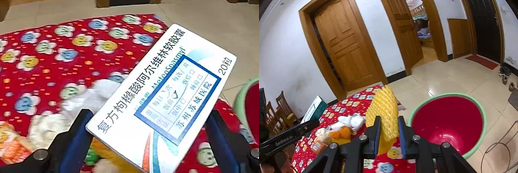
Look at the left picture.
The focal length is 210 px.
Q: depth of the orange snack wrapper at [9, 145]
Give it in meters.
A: Around 0.184 meters.
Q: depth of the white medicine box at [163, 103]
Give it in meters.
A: Around 0.107 meters.
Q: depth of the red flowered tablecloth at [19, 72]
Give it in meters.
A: Around 0.294 meters.
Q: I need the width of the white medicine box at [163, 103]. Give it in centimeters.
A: 4.9 centimeters, roughly.
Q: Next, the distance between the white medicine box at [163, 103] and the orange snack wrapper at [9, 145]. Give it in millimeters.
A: Roughly 203 millimeters.
